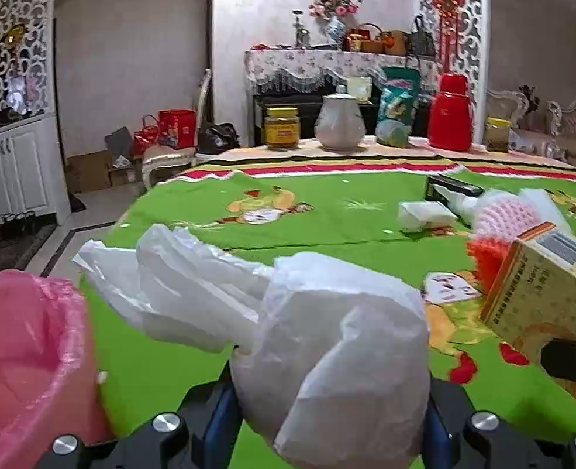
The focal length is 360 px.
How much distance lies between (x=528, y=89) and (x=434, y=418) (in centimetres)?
434.3

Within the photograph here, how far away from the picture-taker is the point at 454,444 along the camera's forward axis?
6.4 centimetres

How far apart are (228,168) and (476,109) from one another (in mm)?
2346

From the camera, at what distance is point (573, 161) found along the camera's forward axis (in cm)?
299.1

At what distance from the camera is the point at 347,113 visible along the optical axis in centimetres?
85.8

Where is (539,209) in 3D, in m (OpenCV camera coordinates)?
(0.324, -0.040, 0.386)

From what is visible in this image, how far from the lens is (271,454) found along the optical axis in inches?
6.42

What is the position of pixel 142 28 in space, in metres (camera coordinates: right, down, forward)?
(-1.616, -2.233, 3.233)

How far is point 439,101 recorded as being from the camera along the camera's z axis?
957 millimetres

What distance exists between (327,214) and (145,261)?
39.4cm

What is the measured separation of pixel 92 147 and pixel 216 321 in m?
4.275

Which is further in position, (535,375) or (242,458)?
(535,375)

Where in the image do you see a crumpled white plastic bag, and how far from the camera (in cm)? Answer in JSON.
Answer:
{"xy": [328, 354], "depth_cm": 7.6}

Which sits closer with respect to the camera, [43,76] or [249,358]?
[249,358]

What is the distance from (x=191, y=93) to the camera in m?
3.624

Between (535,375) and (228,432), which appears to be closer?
(228,432)

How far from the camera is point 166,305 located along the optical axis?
0.319 ft

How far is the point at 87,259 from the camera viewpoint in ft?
0.378
